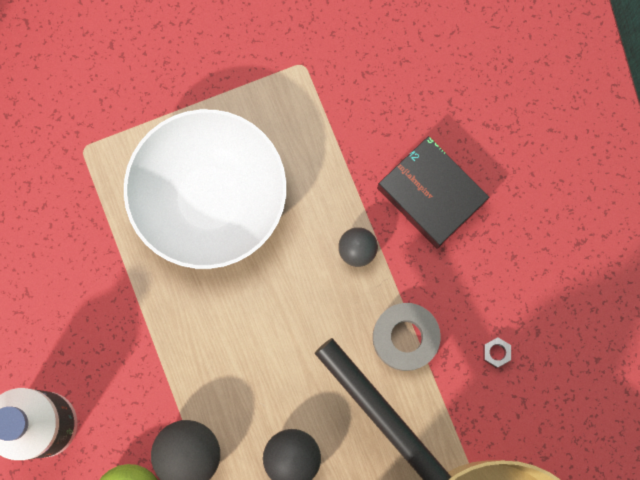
Quick one: depth of the box at (432, 192), in millimetres? -> about 1177mm
So how far away from us is the ball at (358, 247) in this picture, in millimetres? -> about 1156mm
Kindly provide the distance between the point at (203, 242) and the bottle at (35, 424). Measure in millimetres. -> about 253mm
Tell me the distance between the camera and the bottle at (35, 424). Measure in millimetres. -> about 1051mm
